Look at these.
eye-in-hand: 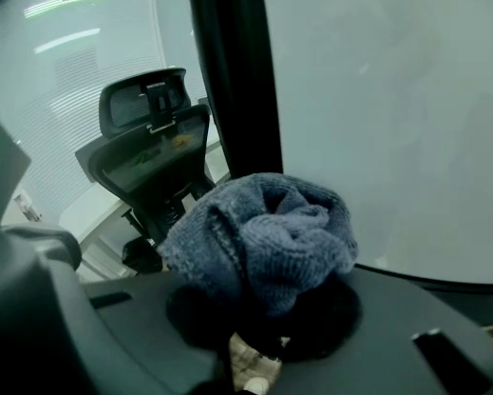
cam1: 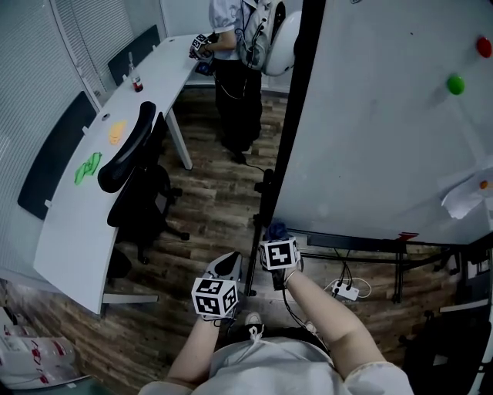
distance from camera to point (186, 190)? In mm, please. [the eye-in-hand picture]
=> 732
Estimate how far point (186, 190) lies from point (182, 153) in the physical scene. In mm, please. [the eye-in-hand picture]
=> 207
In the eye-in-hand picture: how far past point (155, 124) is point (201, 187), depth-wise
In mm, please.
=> 459
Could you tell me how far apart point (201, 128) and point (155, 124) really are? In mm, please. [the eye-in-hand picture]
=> 226
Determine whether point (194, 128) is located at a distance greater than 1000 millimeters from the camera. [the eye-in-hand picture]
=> No
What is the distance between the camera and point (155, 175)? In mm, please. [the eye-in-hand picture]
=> 570
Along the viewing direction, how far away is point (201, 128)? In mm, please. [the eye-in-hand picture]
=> 580
